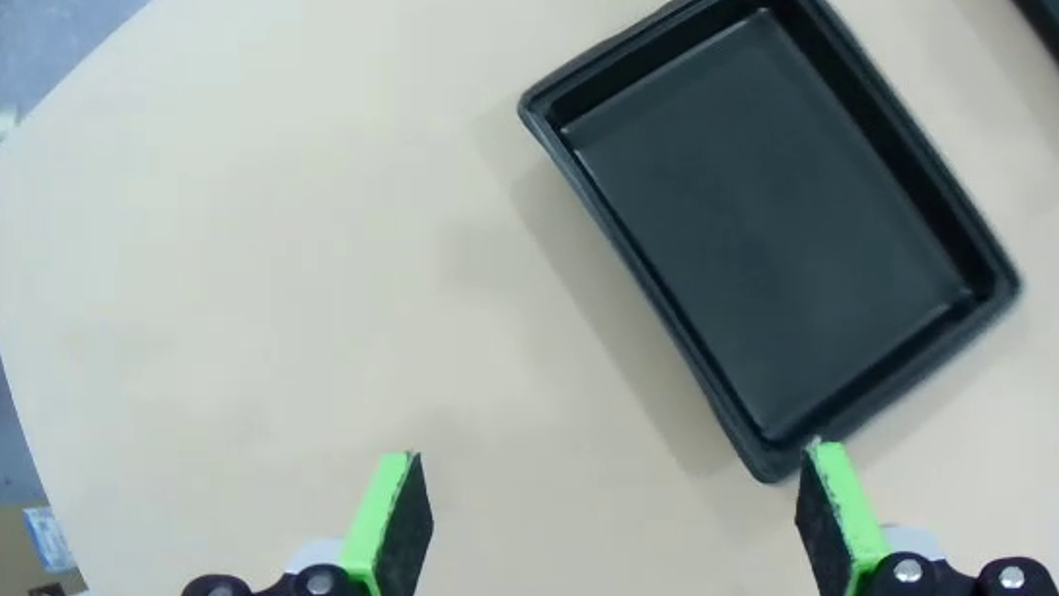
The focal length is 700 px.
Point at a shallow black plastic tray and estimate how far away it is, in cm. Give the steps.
Location: (804, 248)
Edges: (649, 20), (899, 394)
Size in the image = sqrt((899 - 649)**2 + (394 - 20)**2) = 450 px
True size ~ 18.6 cm
Distance from the camera = focal length * true size / size in the image = 700 * 18.6 / 450 = 28.9 cm
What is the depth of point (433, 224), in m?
0.308
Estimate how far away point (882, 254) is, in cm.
29.4
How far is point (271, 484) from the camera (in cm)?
29.5
